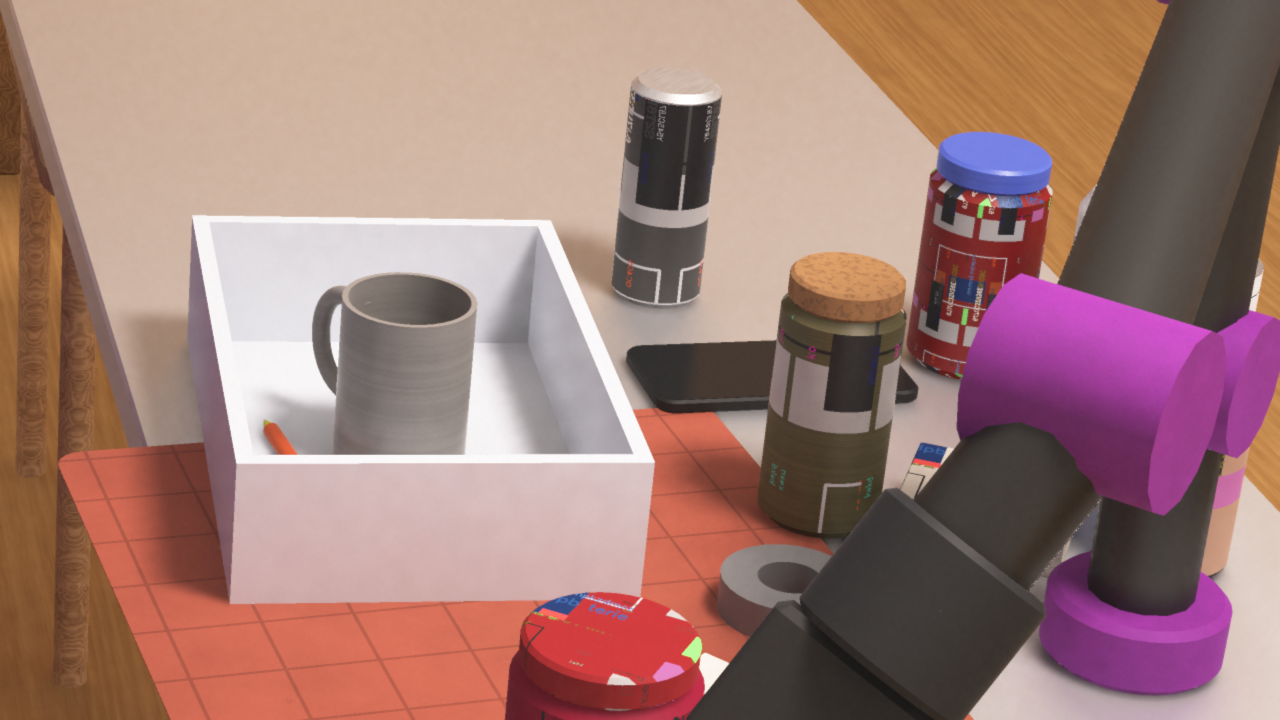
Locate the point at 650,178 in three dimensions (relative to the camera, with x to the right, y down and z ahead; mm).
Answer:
(6, -105, 1877)

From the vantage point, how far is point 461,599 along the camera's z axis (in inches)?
61.74

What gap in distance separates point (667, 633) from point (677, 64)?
3.420 feet

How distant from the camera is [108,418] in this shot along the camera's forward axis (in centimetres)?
313.8

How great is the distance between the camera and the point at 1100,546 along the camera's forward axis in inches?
61.17

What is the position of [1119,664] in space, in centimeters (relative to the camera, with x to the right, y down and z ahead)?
(22.8, 14.5, 154.1)

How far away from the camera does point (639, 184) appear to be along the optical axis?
188.2 centimetres

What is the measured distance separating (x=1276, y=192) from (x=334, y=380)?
8.184ft

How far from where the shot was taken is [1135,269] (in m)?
1.185

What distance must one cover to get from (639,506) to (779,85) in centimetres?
77.7

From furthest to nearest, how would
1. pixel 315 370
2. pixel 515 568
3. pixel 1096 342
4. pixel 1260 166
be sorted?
pixel 315 370
pixel 515 568
pixel 1260 166
pixel 1096 342

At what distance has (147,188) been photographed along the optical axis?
2007 millimetres

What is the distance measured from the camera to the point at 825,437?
1.634 metres

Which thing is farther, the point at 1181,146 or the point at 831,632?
the point at 1181,146

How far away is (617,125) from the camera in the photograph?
2186 millimetres

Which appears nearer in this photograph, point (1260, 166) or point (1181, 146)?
point (1181, 146)

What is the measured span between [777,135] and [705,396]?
448 mm
